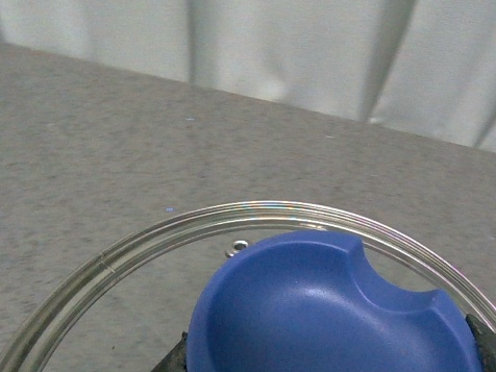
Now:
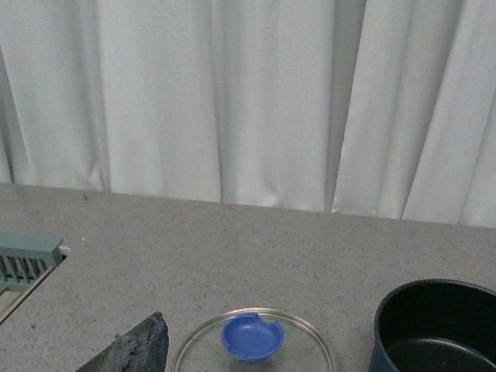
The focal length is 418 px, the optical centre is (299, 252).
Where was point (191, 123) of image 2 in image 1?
out of view
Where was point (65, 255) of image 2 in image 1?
out of view
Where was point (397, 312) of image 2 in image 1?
out of view
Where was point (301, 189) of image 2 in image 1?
[326, 77]
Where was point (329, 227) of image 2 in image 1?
[365, 151]
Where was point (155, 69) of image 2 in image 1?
out of view
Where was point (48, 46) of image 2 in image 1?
out of view
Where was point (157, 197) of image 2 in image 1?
[82, 63]
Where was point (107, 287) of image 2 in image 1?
out of view
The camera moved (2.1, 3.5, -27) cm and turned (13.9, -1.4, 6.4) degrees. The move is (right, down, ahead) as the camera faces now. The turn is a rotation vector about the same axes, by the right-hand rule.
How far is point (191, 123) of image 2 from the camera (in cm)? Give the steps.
In image 1: out of view, so can't triangulate
Estimated depth ≈ 67.3 cm
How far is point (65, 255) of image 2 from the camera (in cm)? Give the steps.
In image 1: out of view, so can't triangulate
Estimated depth ≈ 61.8 cm
